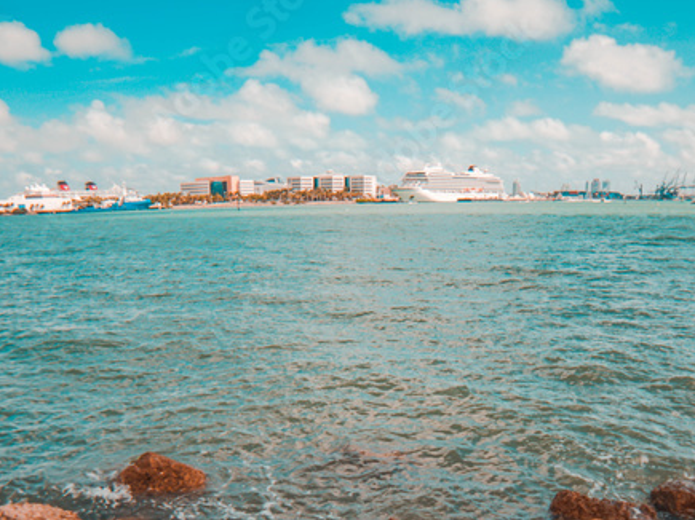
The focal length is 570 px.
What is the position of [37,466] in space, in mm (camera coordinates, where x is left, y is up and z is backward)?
(6028, -4089, -10317)

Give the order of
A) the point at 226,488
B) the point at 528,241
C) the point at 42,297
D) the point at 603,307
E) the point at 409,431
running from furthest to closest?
the point at 528,241 → the point at 42,297 → the point at 603,307 → the point at 409,431 → the point at 226,488

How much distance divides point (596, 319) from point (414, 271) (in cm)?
1508

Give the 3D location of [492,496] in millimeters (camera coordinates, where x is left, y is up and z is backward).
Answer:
(-2483, -4101, -9070)

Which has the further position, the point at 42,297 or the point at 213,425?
the point at 42,297

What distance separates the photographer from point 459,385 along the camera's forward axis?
14.5 meters

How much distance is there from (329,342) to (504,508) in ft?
35.8

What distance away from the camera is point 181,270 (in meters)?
40.2

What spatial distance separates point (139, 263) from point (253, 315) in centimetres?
2376

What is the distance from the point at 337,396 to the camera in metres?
13.8

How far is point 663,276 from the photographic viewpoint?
33259 millimetres

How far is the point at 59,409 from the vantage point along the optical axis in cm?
1339

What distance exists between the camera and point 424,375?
50.2ft

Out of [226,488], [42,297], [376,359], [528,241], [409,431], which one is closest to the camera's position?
[226,488]

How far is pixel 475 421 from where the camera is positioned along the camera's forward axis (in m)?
12.1

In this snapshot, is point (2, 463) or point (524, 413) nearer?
point (2, 463)

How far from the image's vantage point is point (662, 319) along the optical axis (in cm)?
2200

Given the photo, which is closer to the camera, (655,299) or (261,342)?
(261,342)

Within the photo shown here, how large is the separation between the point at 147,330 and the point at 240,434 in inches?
448

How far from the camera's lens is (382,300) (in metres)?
26.4

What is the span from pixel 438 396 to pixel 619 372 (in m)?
5.56

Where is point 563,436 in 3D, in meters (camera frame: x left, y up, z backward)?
(-4.52, -3.80, -11.42)

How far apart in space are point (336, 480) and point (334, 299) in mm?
17644
